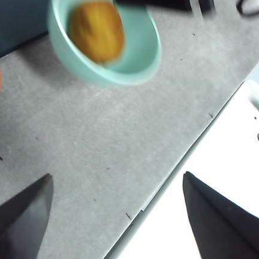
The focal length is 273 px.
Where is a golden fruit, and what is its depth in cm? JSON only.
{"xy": [97, 30], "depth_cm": 30.4}
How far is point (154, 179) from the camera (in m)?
0.358
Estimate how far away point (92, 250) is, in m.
0.295
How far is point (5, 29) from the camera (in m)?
0.341
